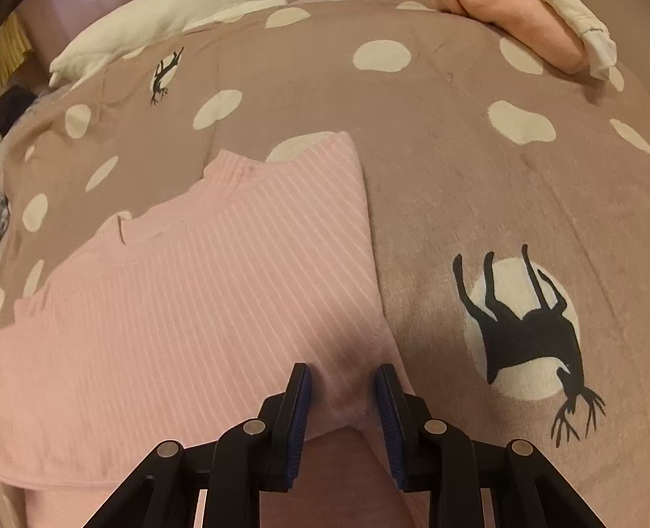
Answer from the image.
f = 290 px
Which is at a greater distance from the camera, the spot at pixel (515, 112) or the spot at pixel (277, 70)?
Options: the spot at pixel (515, 112) | the spot at pixel (277, 70)
the spot at pixel (277, 70)
please estimate depth for the spot at pixel (419, 136)
Options: 14 inches | 8 inches | 24 inches
8 inches
What is the depth value of the spot at pixel (429, 189)?
Options: 3 inches | 7 inches
7 inches
How far would I have to move to get from the spot at pixel (575, 173) to the spot at pixel (277, 70) in a straight line?
Options: 13 inches | 39 inches | 67 inches | 22 inches
13 inches
I need the actual distance from the spot at pixel (429, 189) to the spot at pixel (371, 290), not the on-screen one.
Options: 6 inches | 4 inches | 2 inches | 3 inches
3 inches
